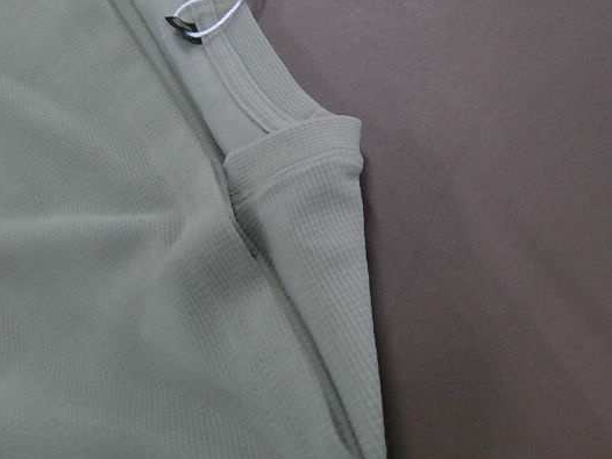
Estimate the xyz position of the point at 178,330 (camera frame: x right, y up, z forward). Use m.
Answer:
(-0.048, -0.039, 0.208)

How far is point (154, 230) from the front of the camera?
237 mm

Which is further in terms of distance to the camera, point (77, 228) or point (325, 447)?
point (77, 228)

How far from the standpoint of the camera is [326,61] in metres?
0.239

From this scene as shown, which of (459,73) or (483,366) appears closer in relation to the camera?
(483,366)

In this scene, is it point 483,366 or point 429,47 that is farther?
point 429,47

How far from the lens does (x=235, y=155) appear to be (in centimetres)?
22.3

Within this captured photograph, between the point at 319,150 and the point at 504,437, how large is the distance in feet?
0.410

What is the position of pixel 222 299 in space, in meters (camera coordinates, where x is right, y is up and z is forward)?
(-0.031, -0.026, 0.206)

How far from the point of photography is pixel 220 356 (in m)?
0.200

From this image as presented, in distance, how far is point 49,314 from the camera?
0.239m

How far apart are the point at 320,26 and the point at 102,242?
13.7 cm

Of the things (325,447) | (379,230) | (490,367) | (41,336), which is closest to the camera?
(325,447)

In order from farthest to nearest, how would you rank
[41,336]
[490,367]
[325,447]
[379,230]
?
[41,336] > [379,230] > [490,367] > [325,447]

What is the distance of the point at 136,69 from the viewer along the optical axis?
259 millimetres

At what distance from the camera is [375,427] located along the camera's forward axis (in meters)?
0.165

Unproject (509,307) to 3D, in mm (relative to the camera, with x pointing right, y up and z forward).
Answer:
(76, -29, 197)

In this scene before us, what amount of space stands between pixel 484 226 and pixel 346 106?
78 millimetres

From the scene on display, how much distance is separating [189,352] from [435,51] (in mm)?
159

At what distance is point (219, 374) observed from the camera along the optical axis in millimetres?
199

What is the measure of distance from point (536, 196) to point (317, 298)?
0.094m

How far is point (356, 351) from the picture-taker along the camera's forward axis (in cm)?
17.7

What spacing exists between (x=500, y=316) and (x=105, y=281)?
16.3 centimetres
